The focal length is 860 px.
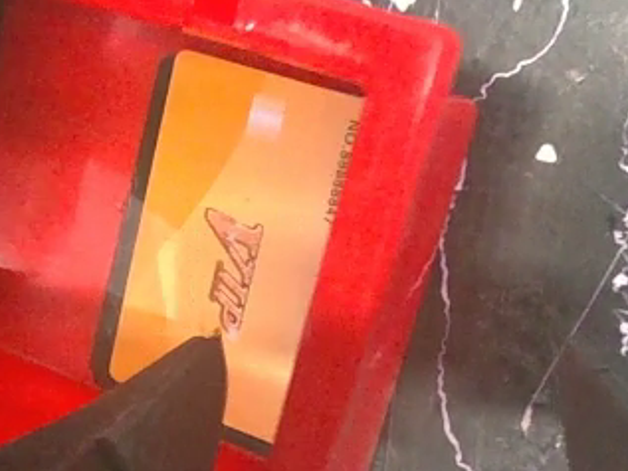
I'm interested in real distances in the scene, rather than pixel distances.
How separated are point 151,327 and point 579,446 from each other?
0.408 ft

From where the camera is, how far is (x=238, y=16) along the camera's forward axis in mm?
131

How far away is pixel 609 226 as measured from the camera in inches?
7.18

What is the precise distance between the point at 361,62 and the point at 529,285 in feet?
0.281

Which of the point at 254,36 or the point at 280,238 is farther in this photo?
the point at 280,238

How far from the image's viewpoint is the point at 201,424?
13.1cm

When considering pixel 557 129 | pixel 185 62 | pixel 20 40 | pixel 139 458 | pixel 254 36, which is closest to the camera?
pixel 139 458

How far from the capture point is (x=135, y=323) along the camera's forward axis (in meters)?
0.220

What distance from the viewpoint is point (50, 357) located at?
0.763 ft

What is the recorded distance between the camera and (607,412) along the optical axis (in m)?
0.107

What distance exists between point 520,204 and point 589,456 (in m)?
0.082

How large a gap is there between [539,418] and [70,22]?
152 mm

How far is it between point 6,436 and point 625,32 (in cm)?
16.4

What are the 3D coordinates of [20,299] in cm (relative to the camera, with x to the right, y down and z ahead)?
(-7.6, 1.7, 23.3)

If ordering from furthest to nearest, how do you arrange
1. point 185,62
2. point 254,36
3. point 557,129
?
point 185,62
point 557,129
point 254,36

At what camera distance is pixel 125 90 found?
8.63 inches

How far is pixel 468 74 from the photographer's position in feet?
0.625

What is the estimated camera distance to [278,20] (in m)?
0.129

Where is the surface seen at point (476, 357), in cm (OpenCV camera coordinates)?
(3.8, 2.8, 19.6)

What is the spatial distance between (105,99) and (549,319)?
0.122 metres

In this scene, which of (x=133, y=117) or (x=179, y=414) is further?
(x=133, y=117)

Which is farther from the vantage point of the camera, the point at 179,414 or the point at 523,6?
the point at 523,6

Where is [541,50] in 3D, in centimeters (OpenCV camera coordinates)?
(5.0, -4.0, 18.4)
